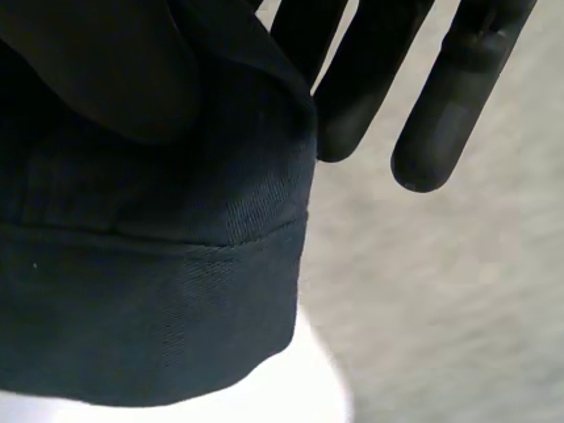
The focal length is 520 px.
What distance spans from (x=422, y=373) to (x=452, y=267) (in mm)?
164

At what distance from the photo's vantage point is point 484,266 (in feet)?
2.24

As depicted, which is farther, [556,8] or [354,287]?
[354,287]

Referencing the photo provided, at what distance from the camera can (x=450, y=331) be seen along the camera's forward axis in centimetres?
71.8

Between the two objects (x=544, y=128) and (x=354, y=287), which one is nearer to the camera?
(x=544, y=128)

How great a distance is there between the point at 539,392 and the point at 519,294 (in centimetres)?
13.6

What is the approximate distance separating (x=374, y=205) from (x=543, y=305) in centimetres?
24.4

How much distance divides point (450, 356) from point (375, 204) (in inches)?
9.15

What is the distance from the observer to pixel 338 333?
0.77m

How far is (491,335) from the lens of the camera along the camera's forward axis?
2.303 feet

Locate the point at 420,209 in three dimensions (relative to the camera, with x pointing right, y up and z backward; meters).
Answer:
(0.181, 0.004, -0.690)

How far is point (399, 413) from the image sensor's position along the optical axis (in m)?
0.77

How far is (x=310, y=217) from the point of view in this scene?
73.9cm

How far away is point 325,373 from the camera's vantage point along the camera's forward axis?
0.76 m

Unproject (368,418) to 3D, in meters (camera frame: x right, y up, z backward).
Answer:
(0.128, -0.305, -0.791)

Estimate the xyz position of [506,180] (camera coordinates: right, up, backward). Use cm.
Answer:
(27.8, 3.9, -64.7)

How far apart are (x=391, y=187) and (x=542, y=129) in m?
0.19

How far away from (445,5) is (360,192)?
258 millimetres

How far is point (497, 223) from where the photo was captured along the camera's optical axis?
66.4 cm

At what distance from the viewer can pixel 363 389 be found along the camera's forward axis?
782mm
